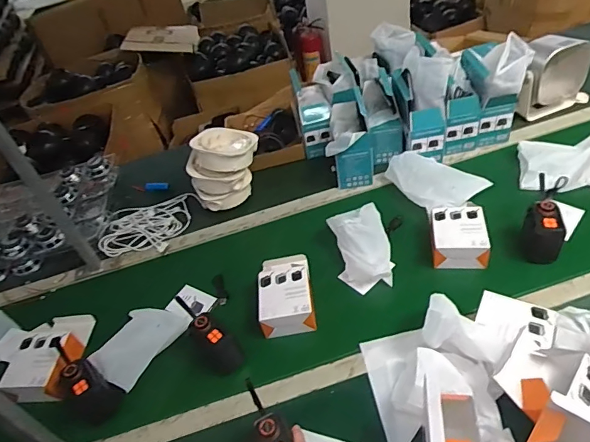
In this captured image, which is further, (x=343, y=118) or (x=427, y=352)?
(x=343, y=118)

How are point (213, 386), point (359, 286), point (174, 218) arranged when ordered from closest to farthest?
point (213, 386), point (359, 286), point (174, 218)

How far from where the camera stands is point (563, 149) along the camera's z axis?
106.0cm

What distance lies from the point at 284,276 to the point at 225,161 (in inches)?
12.64

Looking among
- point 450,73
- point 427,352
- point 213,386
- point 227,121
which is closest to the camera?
point 427,352

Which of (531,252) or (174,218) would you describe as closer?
(531,252)

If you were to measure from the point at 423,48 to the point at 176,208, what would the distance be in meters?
0.78

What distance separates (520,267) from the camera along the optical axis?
88.8 centimetres

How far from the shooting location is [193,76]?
2.38m

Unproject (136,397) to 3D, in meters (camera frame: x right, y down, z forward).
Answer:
(-0.287, 0.320, 0.801)

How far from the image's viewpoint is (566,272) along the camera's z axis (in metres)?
0.88

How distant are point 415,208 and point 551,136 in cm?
43.8

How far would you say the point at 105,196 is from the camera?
4.169 feet

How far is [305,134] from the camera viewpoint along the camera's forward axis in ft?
3.96

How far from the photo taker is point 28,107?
248.7cm

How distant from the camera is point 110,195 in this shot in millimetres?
1285

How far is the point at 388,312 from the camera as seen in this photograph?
0.87 metres

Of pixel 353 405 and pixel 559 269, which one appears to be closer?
pixel 353 405

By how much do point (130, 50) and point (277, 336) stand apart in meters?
2.11

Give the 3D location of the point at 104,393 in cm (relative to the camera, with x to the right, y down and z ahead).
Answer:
(-33.5, 30.5, 78.0)

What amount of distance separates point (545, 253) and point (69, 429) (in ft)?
3.03

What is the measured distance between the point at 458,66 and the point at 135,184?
3.047ft

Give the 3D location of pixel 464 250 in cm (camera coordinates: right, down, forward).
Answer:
(32.8, 5.7, 85.9)
